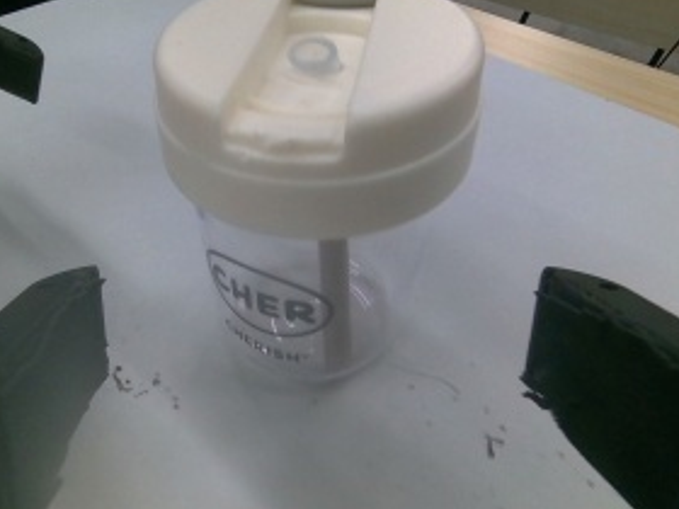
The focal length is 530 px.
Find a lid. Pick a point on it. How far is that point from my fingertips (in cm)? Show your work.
Where the fingertips would meet: at (310, 289), depth ~ 11.2 cm
Lid: at (321, 90), depth ~ 11.3 cm
Ahead = object depth - fingertip depth = 11.3 - 11.2 = 0.1 cm
Right of the fingertips ~ 0.3 cm
Down from the fingertips ~ -4.3 cm
Total distance = sqrt(ahead**2 + right**2 + down**2) = sqrt(0.1**2 + 0.3**2 + (-4.3)**2) = 4.3 cm
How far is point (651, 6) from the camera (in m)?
1.137
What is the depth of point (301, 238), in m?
0.118
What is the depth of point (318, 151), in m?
0.106
